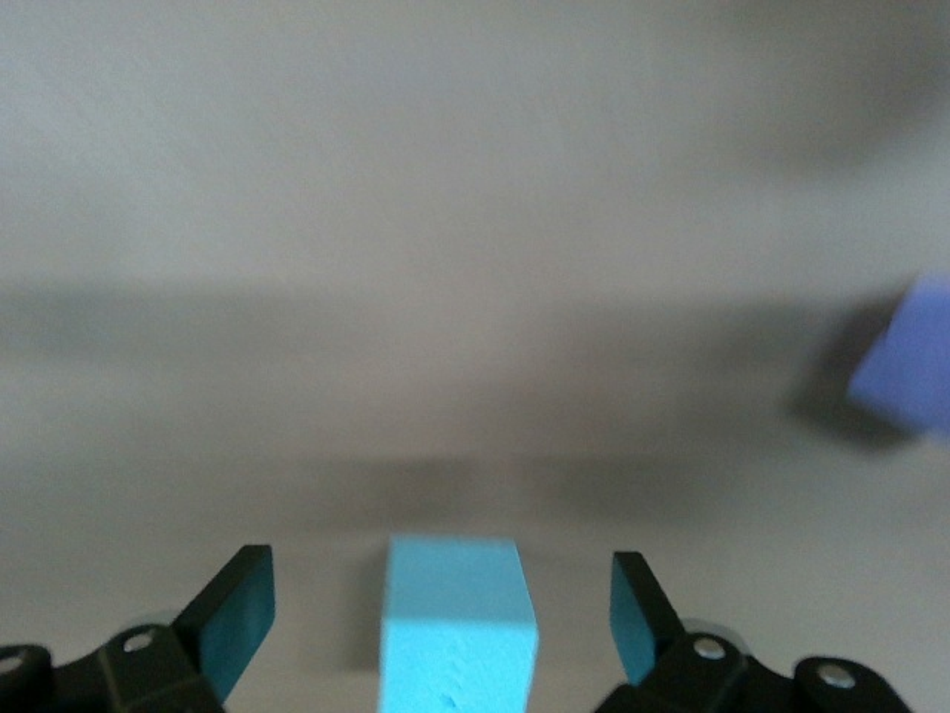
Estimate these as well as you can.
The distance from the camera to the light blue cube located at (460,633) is 0.21m.
